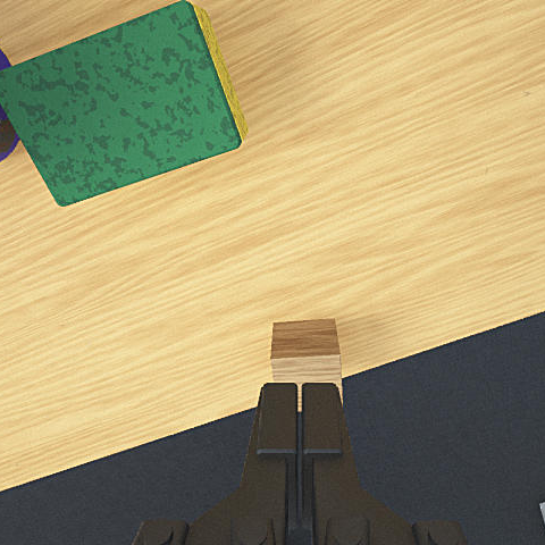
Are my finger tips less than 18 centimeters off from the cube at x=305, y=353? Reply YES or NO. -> YES
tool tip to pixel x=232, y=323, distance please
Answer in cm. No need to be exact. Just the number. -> 17
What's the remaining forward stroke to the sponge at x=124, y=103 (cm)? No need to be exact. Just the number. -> 11
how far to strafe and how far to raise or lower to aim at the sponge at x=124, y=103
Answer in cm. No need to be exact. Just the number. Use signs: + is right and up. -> [-7, 6]
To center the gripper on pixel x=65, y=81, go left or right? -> left
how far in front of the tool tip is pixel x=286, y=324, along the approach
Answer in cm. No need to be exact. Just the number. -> 15
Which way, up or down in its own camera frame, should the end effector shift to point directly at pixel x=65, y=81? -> up
